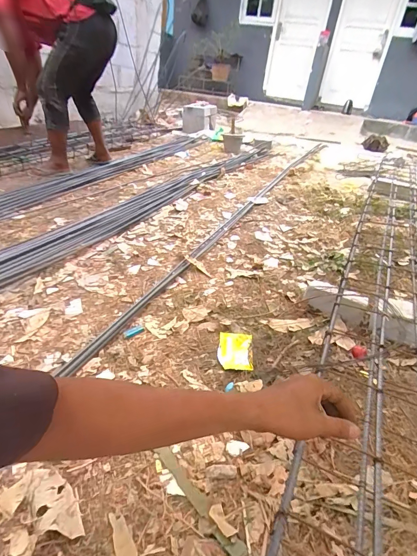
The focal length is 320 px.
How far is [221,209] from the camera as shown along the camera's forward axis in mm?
1863

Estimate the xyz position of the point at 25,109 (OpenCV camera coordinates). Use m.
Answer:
(-0.986, -0.909, 1.738)

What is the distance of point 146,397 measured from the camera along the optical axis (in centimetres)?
35.6

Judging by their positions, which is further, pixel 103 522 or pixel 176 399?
pixel 103 522

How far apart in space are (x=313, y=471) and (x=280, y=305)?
1.854ft

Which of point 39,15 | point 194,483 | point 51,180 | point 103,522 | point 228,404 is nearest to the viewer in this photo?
point 228,404

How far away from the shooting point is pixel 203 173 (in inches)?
90.27

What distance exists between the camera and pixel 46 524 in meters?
0.515

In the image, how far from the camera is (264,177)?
2.425 meters

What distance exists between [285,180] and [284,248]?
991 millimetres

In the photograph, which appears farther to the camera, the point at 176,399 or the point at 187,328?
the point at 187,328

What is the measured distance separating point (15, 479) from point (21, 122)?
1885 millimetres

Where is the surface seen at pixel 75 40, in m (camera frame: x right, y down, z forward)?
(-0.623, -1.112, 1.504)

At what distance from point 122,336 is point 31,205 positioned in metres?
0.948

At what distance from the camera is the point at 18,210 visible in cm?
144.6

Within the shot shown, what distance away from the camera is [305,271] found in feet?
4.405

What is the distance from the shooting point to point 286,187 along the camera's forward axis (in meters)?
2.176

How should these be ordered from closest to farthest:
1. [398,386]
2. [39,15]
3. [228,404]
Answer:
1. [228,404]
2. [398,386]
3. [39,15]

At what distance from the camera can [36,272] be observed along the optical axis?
113.7cm

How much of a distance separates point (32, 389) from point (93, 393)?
0.065 m

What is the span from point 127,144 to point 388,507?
9.121 feet

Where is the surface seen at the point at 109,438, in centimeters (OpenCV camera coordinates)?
(-10.6, 17.2, 34.5)

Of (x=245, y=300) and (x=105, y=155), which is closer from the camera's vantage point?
(x=245, y=300)
